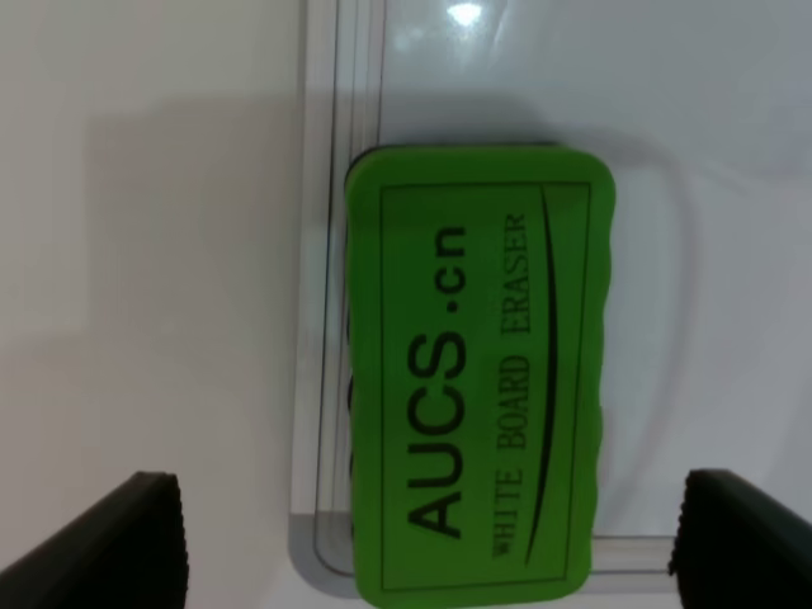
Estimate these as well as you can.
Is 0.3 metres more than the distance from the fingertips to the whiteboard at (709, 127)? Yes.
